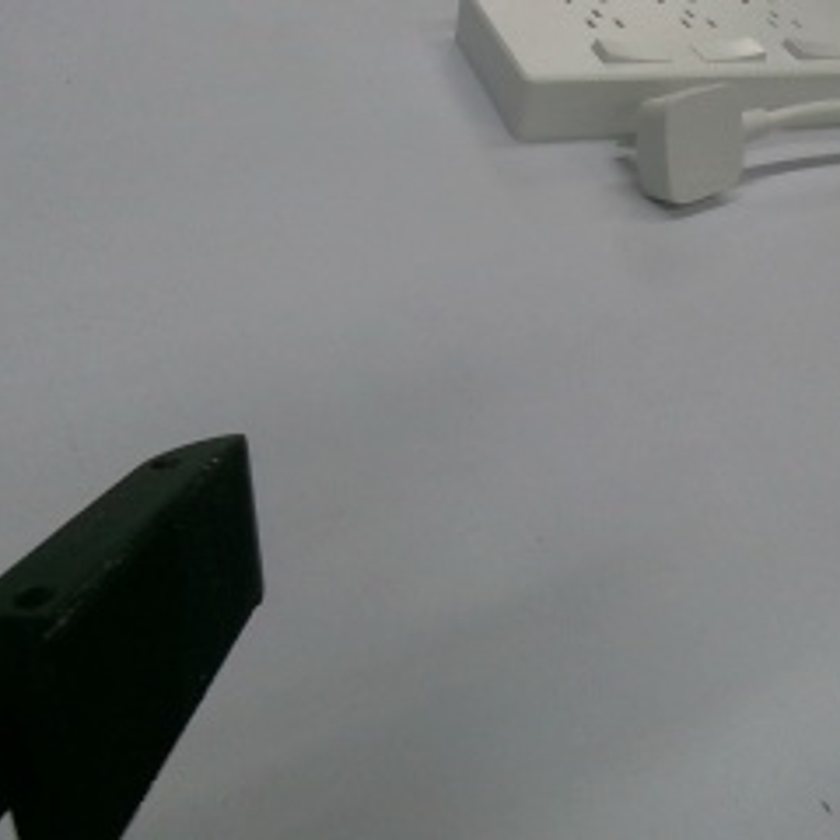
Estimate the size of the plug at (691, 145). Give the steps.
Real size ~ 3.6 cm
Endpoints: (691, 89), (691, 201)
Size in the image = 201 - 89 = 112 px
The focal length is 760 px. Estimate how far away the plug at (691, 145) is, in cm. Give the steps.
Distance = focal length * real size / size in the image = 760 * 3.6 / 112 = 24.4 cm
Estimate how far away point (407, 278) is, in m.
0.23
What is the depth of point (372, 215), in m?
0.25
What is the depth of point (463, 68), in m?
0.32
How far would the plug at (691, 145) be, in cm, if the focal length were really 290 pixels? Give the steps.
Distance = focal length * real size / size in the image = 290 * 3.6 / 112 = 9.3 cm
